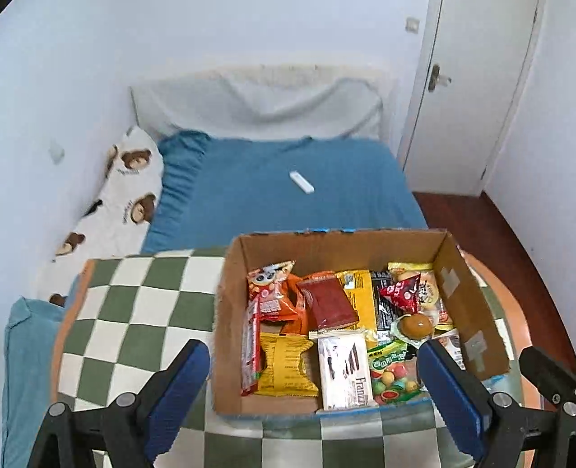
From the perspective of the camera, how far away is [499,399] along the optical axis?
0.184 ft

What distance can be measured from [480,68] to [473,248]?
47.86 inches

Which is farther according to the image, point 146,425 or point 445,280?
point 445,280

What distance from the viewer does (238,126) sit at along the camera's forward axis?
145.2 cm

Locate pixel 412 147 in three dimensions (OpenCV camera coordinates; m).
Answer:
(0.830, -0.606, 1.693)

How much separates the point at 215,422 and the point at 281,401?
9.3 centimetres

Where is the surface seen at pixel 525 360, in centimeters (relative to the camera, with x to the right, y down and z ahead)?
(12.1, 6.2, 9.2)

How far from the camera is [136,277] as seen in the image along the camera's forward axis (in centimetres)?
44.2

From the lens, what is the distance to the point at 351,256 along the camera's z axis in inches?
16.06

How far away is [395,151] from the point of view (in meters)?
1.708

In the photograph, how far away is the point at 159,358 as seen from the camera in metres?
0.338

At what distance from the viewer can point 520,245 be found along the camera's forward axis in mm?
1531

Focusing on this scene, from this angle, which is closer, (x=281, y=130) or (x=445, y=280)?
(x=445, y=280)

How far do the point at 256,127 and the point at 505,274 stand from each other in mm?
1791

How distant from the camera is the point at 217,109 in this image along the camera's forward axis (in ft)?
4.553

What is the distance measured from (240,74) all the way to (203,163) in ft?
1.705

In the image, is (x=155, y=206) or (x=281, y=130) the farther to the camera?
(x=281, y=130)

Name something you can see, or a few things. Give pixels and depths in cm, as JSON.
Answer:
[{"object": "open cardboard box", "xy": [333, 250], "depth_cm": 39.9}, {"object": "blue sheet", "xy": [288, 191], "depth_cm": 117.7}, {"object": "green candy bag", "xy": [392, 372], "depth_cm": 29.1}, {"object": "yellow pack", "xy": [285, 365], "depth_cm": 29.9}, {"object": "white door", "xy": [468, 92], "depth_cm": 135.4}, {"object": "white wafer pack", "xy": [346, 372], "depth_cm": 29.3}]
